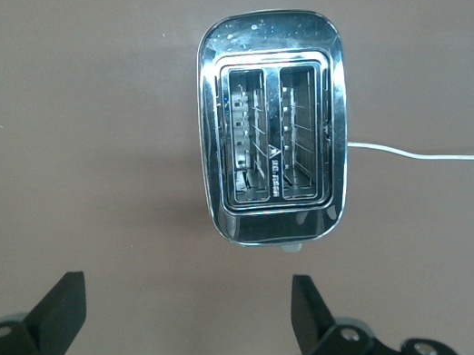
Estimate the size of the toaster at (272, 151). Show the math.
Physical size: about 24.5 cm
Opposite edges: (268, 11), (276, 243)
Apparent size = sqrt((276 - 268)^2 + (243 - 11)^2) = 232 px
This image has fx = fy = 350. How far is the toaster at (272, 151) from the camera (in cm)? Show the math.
Depth = focal length * physical size / apparent size = 350 * 24.5 / 232 = 37.0 cm
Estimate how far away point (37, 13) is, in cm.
52.3
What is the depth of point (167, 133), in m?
0.552
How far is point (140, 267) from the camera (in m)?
0.588
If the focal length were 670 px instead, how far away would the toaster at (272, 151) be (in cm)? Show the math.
Depth = focal length * physical size / apparent size = 670 * 24.5 / 232 = 70.8 cm
